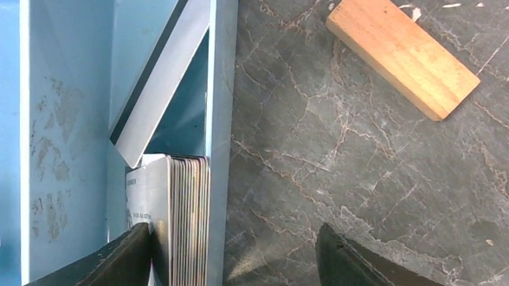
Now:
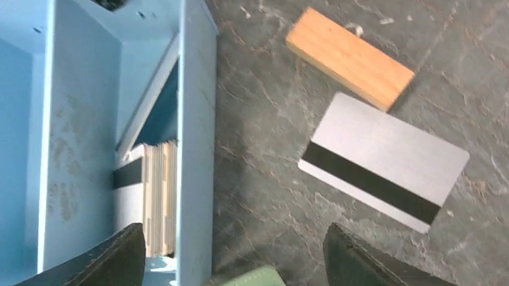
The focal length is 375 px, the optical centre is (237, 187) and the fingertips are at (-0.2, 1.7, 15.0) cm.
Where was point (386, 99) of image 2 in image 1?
[440, 107]
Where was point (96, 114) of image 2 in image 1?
[85, 96]
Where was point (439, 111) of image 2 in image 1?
[496, 125]
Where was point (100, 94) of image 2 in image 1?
[90, 69]
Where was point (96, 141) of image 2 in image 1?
[86, 130]
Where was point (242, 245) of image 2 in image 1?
[253, 258]
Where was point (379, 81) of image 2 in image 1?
[436, 86]
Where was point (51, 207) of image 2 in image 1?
[36, 228]
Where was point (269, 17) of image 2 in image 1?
out of view
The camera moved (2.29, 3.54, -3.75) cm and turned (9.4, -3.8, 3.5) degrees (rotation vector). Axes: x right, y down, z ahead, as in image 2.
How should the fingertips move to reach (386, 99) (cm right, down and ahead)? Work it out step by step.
In image 1: (440, 107)
Lens distortion: small
With the camera's turn undone = (440, 107) rotated by (-9.4, 3.8, -3.5) degrees = (464, 155)
Parallax in x = 464 - 386 = 78 px
Pixels from centre = 464 - 237 = 227 px
Depth = (focal length * move right - pixels from centre * move ahead) / parallax = (375 * 2.29 - 227 * (-3.75)) / 78 = (858.75 - (-851.25)) / 78 = 1710 / 78 = 21.9 cm
Right of the camera = (x - centre x) * depth / focal length = (386 - 237) * 21.9 / 375 = 8.7 cm
Down from the camera = (y - centre y) * depth / focal length = (99 - 187) * 21.9 / 375 = -5.1 cm
Offset = (right, down, depth) - fingertips = (8.7, -5.1, 21.9) - (-0.2, 1.7, 15.0) = (8.9, -6.8, 6.9) cm
Between the fingers? no
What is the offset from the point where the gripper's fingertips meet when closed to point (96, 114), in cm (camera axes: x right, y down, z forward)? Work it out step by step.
In image 1: (85, 96)
Lens distortion: small
With the camera's turn undone = (85, 96) rotated by (-9.4, 3.8, -3.5) degrees = (113, 169)
Parallax in y = 169 - 114 = 55 px
Pixels from centre = 169 - 187 = -18 px
Depth = (focal length * move down - pixels from centre * move ahead) / parallax = (375 * 3.54 - (-18) * (-3.75)) / 55 = (1327.5 - 67.5) / 55 = 1260 / 55 = 22.9 cm
Right of the camera = (x - centre x) * depth / focal length = (96 - 237) * 22.9 / 375 = -8.6 cm
Down from the camera = (y - centre y) * depth / focal length = (114 - 187) * 22.9 / 375 = -4.5 cm
Offset = (right, down, depth) - fingertips = (-8.6, -4.5, 22.9) - (-0.2, 1.7, 15.0) = (-8.4, -6.2, 7.9) cm
Between the fingers? no
